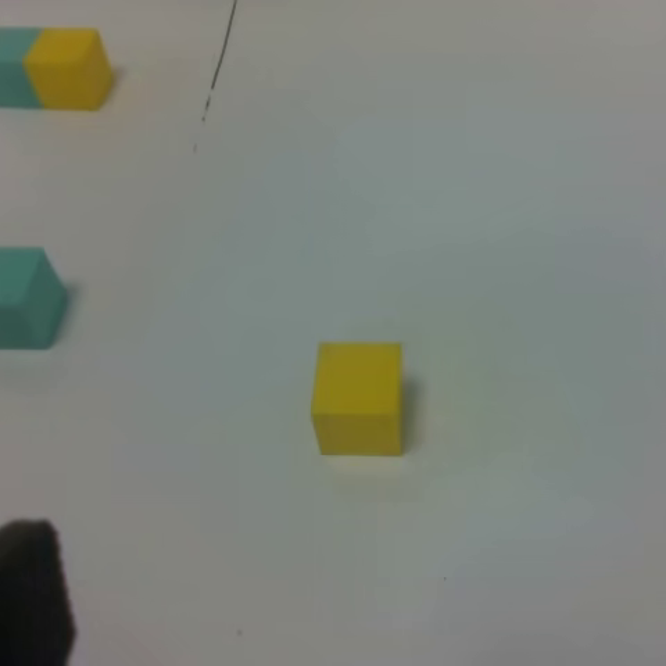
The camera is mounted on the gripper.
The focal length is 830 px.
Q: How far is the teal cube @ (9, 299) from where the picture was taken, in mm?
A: Along the camera's viewing axis, the teal cube @ (9, 299) is 433 millimeters out.
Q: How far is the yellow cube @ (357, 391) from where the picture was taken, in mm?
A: Along the camera's viewing axis, the yellow cube @ (357, 391) is 385 millimeters out.
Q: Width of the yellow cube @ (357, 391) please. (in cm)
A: To grasp the yellow cube @ (357, 391), the gripper must open about 4.1 centimeters.
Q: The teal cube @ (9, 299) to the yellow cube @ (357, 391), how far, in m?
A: The straight-line distance between the teal cube @ (9, 299) and the yellow cube @ (357, 391) is 0.191 meters.
